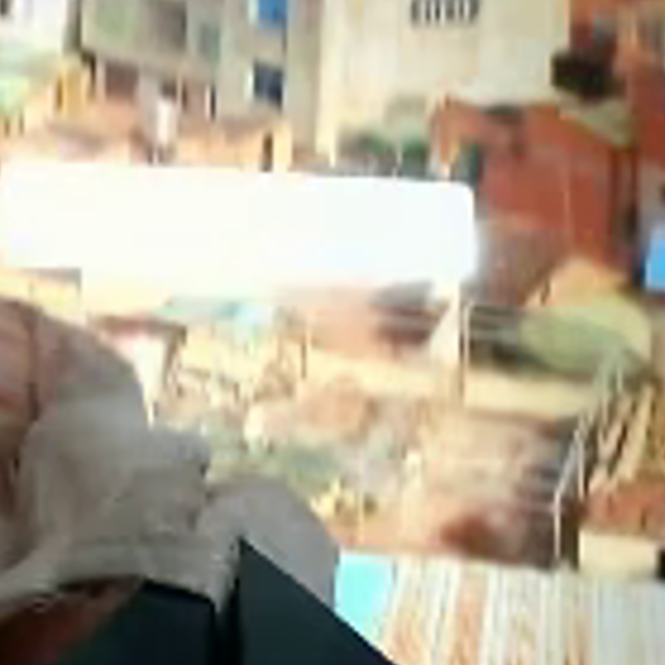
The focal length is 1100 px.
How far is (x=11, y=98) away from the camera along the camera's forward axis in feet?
1.846

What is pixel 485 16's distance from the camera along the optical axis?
0.673m

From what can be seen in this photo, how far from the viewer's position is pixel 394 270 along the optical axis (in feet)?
1.929

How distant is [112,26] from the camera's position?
58.8cm

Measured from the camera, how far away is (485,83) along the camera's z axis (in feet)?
2.191

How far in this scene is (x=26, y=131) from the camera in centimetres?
55.9

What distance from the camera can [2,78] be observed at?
56.3 cm

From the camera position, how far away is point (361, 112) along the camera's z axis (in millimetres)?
640
